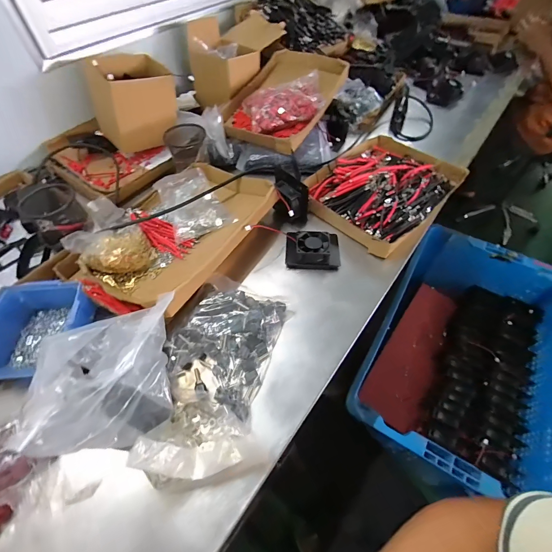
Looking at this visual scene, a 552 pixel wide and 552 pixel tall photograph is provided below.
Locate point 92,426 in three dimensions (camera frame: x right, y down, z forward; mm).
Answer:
(-178, 146, 291)

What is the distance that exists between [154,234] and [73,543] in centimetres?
43.7

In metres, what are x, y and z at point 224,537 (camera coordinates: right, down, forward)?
(-0.056, 0.281, 0.322)

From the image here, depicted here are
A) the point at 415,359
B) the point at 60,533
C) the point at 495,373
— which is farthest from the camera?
the point at 415,359

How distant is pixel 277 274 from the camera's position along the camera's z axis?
532mm

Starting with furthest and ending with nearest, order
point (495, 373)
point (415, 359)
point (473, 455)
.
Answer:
point (415, 359)
point (495, 373)
point (473, 455)

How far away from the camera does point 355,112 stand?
0.855 metres

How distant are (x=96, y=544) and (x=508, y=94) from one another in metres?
1.458

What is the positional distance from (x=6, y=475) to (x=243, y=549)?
824mm

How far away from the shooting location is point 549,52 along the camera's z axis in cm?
122.0

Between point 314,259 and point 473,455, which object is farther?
point 473,455

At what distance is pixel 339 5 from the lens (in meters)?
1.076

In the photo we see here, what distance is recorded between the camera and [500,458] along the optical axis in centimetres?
61.7

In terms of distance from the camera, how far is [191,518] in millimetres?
336

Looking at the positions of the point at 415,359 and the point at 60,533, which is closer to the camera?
the point at 60,533

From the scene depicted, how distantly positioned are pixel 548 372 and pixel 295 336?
62.4cm

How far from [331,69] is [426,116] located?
316mm

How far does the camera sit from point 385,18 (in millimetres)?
1257

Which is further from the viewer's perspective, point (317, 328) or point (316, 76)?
point (316, 76)

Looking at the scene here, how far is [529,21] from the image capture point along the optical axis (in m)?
1.304

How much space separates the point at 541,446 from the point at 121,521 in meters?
0.753

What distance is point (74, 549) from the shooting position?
1.079 feet

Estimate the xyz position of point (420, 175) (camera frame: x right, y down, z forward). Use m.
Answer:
(0.311, -0.217, 0.647)
